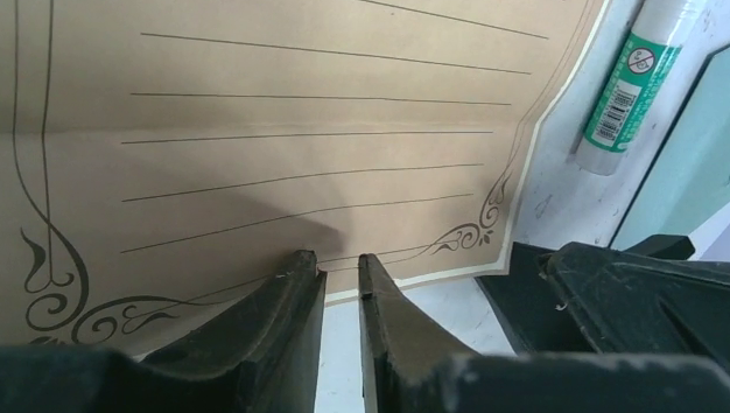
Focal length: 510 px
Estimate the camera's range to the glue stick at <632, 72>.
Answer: The camera is 20.1 cm from the glue stick at <632, 72>.
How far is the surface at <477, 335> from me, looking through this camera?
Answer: 30.3 cm.
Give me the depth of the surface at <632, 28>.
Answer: Roughly 19.7 cm from the viewpoint.
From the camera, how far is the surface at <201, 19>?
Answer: Close to 9.2 cm.
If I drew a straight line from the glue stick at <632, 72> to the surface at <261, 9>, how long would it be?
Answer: Just about 16.3 cm.
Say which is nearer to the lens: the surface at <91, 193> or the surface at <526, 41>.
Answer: The surface at <91, 193> is closer to the camera.
